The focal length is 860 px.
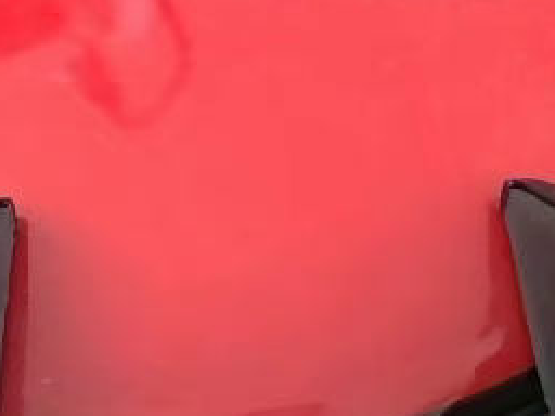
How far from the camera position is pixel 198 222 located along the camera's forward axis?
0.13 metres

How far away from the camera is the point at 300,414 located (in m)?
0.12

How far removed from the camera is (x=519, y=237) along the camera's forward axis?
0.12m

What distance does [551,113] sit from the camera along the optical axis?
138 mm

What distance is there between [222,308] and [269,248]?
0.038 feet

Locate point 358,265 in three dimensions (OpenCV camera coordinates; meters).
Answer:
(0.012, 0.008, 0.128)

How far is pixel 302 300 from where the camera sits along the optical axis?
0.414 feet

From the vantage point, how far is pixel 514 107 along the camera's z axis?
139 mm

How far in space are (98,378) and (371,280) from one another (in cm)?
4.2

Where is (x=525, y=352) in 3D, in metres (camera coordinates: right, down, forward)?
(0.034, 0.020, 0.121)

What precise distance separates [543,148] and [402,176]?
2.2cm

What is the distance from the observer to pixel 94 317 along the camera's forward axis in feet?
0.41

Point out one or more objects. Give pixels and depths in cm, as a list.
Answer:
- ping-pong paddle [178, 76]: 14.0 cm

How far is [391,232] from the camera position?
130mm
